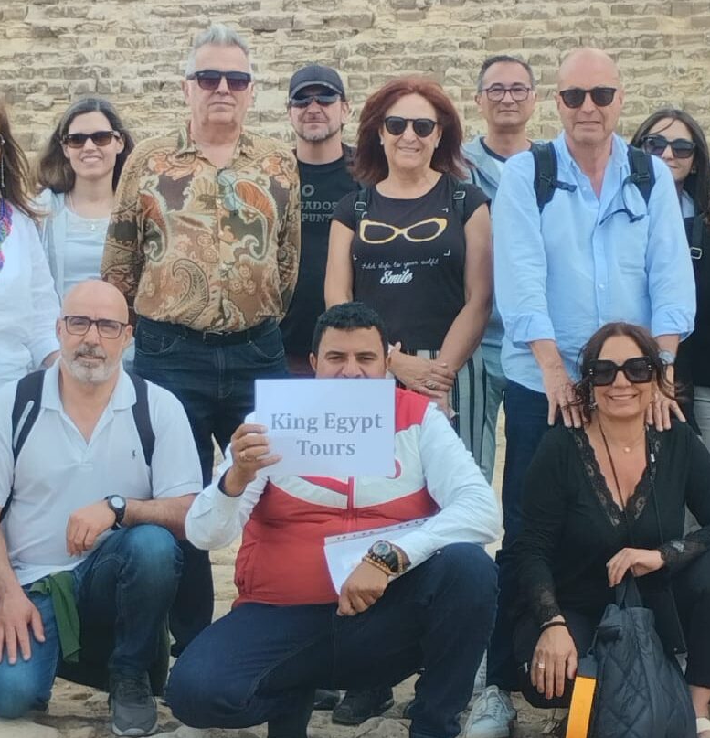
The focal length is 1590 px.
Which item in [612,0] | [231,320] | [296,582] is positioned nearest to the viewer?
[296,582]

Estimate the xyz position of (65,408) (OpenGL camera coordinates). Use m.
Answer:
(-0.87, -0.12, -4.78)

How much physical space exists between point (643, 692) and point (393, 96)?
7.00 feet

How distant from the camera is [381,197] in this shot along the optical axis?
5.24m

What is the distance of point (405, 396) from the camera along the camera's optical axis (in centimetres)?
447

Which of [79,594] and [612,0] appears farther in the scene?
[612,0]

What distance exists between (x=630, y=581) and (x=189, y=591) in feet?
5.05

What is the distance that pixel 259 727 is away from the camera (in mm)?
4777

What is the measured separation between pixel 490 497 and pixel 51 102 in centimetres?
1276

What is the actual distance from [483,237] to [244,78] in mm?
957

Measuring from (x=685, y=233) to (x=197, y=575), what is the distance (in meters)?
1.96

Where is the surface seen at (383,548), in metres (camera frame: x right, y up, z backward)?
(0.07, -0.47, -4.17)

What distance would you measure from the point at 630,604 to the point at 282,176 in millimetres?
1904

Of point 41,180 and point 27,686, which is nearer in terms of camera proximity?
point 27,686

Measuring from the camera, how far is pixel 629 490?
459 cm

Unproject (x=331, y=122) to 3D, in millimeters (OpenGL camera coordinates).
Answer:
(-88, 916, -5899)

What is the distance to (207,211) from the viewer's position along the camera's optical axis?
5.23 m

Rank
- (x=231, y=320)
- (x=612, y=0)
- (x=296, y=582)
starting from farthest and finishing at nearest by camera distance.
(x=612, y=0)
(x=231, y=320)
(x=296, y=582)

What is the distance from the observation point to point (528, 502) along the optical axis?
15.1 feet

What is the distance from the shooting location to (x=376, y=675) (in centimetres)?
438

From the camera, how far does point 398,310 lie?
5.14 metres

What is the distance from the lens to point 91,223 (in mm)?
5754

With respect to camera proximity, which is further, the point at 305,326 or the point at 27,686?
the point at 305,326
